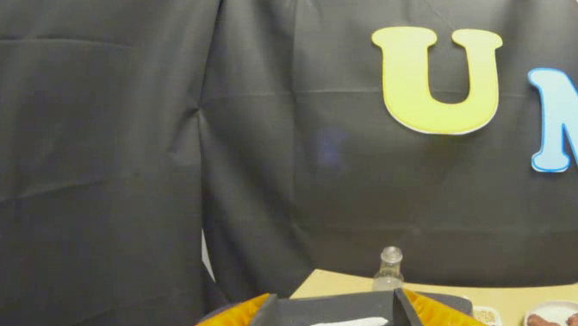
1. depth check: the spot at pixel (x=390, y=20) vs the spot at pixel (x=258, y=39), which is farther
The spot at pixel (x=258, y=39)
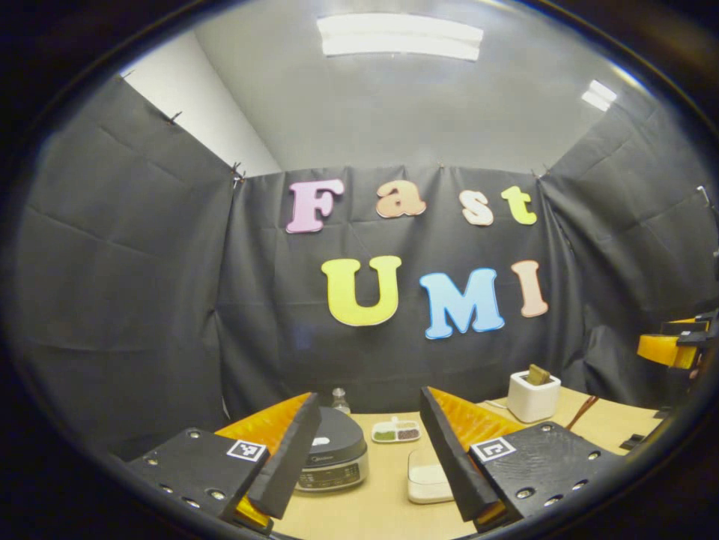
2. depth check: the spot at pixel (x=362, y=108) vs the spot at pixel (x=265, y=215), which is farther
The spot at pixel (x=362, y=108)
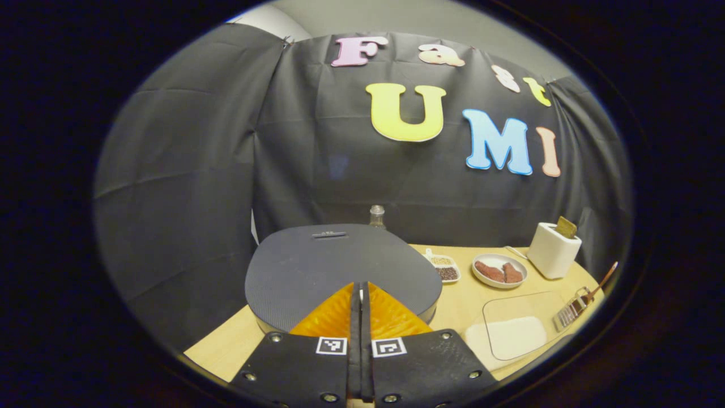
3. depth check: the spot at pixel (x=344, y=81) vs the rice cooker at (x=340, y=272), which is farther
The spot at pixel (x=344, y=81)
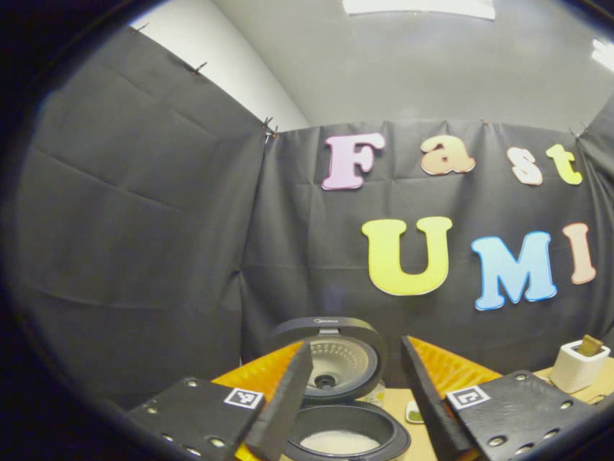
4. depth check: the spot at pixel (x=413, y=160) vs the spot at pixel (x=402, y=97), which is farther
The spot at pixel (x=402, y=97)
